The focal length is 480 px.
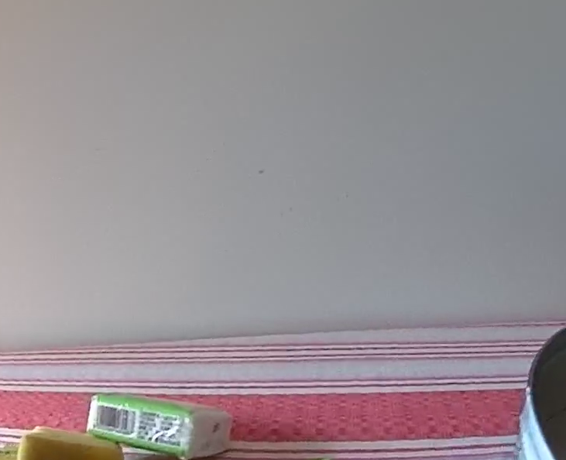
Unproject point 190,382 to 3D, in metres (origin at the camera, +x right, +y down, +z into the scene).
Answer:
(-0.068, 0.109, 0.331)

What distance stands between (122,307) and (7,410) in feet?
0.464

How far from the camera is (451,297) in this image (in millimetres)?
393

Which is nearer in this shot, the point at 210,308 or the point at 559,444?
the point at 559,444

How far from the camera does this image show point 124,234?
39.5 centimetres

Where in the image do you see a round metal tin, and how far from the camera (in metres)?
(540,441), 0.141 metres

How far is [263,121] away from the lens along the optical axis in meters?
0.368

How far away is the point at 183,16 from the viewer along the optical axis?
35.0 centimetres

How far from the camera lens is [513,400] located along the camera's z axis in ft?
0.896

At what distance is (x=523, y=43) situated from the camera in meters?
0.337

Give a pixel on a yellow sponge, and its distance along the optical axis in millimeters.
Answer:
(70, 458), 182 millimeters

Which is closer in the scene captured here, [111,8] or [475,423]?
[475,423]

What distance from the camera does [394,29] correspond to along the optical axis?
34.4 centimetres

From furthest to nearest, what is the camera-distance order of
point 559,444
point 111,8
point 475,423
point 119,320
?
point 119,320, point 111,8, point 475,423, point 559,444

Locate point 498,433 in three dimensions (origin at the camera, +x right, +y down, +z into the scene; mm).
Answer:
(130, 115, 243)

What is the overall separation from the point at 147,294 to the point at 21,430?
0.540 ft

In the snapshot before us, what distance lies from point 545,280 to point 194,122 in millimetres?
329

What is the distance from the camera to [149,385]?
0.330 m

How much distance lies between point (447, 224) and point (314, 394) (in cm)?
17.9
